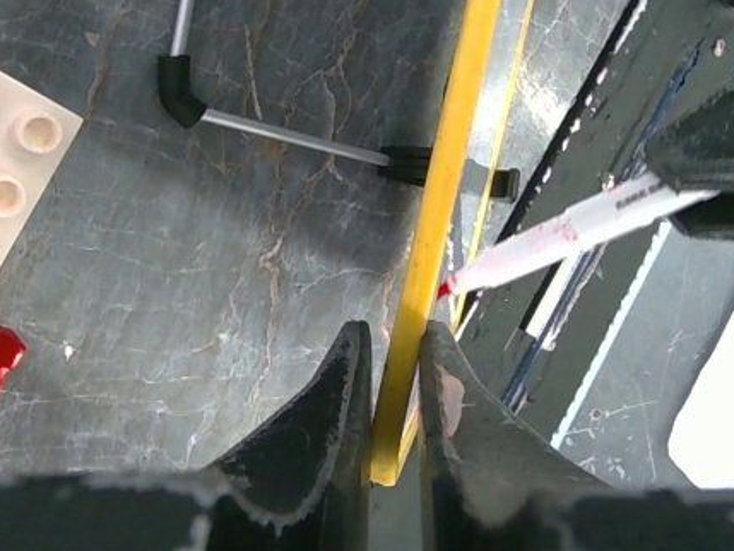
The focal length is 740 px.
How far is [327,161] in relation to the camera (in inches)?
12.09

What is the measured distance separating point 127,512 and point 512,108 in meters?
0.35

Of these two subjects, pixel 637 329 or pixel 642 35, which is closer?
pixel 642 35

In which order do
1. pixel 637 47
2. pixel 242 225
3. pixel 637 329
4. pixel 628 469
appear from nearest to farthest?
1. pixel 242 225
2. pixel 637 47
3. pixel 637 329
4. pixel 628 469

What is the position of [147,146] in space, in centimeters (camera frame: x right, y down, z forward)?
(-7.6, -4.5, 26.2)

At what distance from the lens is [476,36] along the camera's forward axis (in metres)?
0.12

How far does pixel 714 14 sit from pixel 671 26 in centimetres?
4.5

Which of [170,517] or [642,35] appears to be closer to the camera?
[170,517]

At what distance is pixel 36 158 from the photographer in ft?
0.56

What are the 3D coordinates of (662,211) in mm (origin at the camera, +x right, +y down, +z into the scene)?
(60, -13, 147)

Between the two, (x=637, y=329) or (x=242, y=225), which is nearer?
(x=242, y=225)

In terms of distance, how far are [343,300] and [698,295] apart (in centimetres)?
30.7

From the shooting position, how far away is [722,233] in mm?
145

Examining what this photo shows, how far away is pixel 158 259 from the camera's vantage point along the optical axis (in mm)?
274

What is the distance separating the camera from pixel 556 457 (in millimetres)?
83

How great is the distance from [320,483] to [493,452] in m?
0.02

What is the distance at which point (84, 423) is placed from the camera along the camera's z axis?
10.72 inches

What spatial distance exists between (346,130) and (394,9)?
0.06 metres

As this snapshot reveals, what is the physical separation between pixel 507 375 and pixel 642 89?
0.610ft

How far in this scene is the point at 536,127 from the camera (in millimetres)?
379

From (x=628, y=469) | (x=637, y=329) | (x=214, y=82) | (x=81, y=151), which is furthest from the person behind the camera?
(x=628, y=469)

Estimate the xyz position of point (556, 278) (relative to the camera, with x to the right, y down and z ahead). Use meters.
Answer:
(0.108, 0.001, 0.417)

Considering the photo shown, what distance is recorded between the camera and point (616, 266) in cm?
44.5
